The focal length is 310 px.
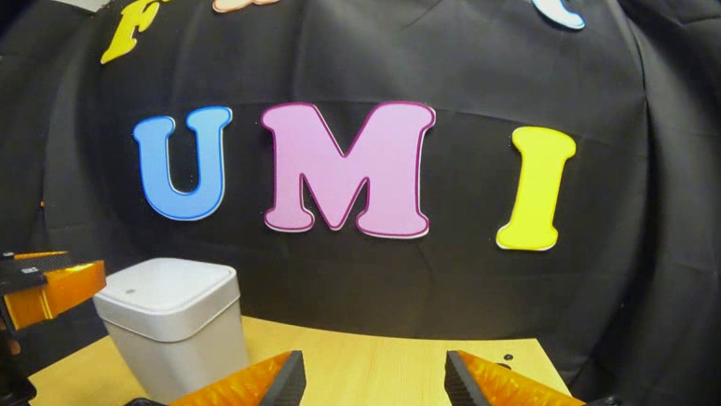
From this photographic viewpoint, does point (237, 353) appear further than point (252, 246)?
No

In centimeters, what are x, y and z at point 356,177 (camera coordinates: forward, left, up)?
(58.5, 0.8, 5.8)

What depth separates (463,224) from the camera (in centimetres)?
58.7

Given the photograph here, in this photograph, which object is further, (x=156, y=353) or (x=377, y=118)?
(x=377, y=118)

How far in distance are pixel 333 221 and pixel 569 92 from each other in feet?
2.12

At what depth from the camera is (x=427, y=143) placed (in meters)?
0.56

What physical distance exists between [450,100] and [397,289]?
1.568 ft

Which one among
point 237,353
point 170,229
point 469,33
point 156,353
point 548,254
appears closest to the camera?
point 156,353

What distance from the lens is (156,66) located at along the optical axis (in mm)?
581

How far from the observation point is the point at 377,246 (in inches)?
24.28

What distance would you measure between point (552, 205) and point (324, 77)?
0.58 meters

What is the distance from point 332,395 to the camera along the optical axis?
1.461 feet

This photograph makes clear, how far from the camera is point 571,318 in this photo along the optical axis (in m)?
0.59

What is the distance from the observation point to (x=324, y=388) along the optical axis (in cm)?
46.5

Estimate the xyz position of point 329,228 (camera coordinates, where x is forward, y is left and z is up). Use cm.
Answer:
(61.9, 6.6, -6.1)

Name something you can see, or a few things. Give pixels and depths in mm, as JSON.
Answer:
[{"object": "lid", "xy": [170, 287], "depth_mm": 329}]

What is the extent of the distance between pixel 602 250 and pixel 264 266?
855 millimetres

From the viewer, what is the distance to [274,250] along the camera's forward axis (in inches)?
25.60
